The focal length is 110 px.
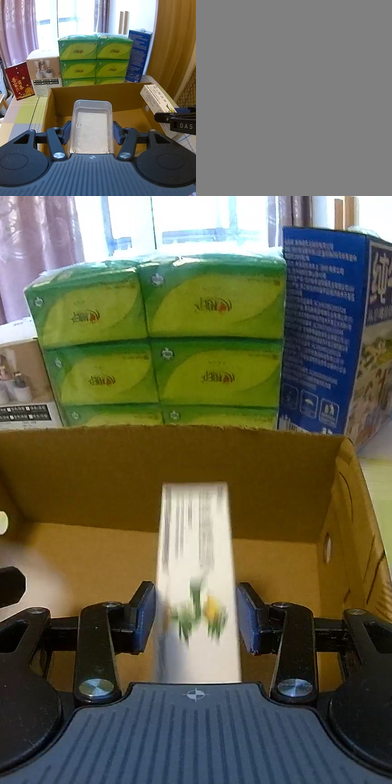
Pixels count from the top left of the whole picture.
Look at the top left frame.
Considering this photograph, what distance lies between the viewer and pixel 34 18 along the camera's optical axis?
773mm

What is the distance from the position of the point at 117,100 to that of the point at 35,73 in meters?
0.299

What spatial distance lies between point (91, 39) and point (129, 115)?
0.283 m

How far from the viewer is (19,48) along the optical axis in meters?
0.904

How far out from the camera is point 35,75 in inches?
14.17

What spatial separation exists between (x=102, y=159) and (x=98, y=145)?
6.2cm

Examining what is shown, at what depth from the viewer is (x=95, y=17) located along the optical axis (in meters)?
1.051

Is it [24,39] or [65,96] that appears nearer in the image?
[65,96]

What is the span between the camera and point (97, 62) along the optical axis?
1.247 feet

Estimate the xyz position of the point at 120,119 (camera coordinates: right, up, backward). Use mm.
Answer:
(75, -71, -373)

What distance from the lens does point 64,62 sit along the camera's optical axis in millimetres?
349

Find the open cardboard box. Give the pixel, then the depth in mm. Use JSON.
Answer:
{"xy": [94, 91], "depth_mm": 324}

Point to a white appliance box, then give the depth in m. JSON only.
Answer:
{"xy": [44, 75], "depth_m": 0.369}

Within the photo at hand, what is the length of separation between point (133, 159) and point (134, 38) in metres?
0.424

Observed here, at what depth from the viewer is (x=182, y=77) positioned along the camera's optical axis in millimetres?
816

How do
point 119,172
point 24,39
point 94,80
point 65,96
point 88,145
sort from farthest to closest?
point 24,39
point 94,80
point 65,96
point 88,145
point 119,172

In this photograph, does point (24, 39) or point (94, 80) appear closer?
point (94, 80)

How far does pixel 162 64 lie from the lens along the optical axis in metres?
0.668

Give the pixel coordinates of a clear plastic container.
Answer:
(92, 125)

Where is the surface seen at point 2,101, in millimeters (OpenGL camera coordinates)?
(-954, -23, -845)

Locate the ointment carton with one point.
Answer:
(157,99)

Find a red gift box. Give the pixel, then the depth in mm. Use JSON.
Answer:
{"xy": [19, 81], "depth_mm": 351}

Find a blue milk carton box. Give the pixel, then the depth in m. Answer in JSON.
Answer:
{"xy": [138, 55], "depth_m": 0.408}
